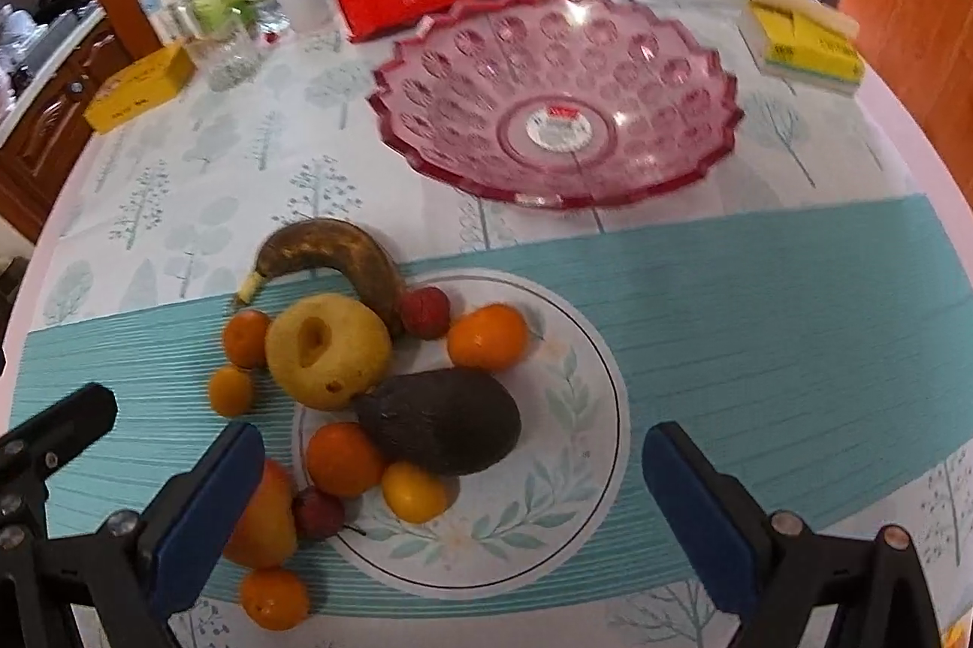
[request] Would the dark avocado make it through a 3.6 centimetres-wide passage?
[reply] No
